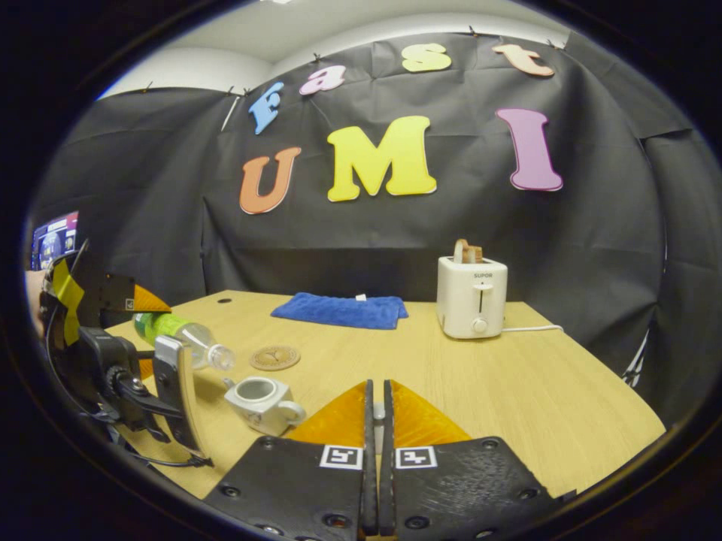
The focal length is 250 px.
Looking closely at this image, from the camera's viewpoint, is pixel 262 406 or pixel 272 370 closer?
pixel 262 406

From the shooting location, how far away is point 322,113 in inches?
30.50

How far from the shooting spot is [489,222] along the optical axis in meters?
0.558

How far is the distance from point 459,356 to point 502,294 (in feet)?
0.503

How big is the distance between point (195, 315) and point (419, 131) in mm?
944

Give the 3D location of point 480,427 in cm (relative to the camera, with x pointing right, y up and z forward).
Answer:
(12.4, -19.4, 18.2)

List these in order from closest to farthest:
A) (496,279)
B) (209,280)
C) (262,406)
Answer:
(262,406) → (496,279) → (209,280)

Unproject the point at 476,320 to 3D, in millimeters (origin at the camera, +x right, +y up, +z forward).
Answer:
(215, -106, 403)

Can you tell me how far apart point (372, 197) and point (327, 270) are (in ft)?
0.998

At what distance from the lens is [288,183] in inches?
33.47

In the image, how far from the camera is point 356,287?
77.3 cm

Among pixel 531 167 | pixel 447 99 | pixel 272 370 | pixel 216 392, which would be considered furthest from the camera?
pixel 447 99

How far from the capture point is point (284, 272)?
870mm

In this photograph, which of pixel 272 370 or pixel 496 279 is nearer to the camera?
pixel 272 370

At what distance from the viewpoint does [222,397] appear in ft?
0.817

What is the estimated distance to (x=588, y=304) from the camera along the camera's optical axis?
1.424ft

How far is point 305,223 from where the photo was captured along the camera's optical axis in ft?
2.689

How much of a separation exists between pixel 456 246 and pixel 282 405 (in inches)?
20.62

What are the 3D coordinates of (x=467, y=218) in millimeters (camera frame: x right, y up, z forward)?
(282, 162, 585)

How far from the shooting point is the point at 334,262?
784mm

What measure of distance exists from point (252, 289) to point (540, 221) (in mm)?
1073

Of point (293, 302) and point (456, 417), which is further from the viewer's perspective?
point (293, 302)

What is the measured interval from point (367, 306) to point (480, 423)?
49.1cm
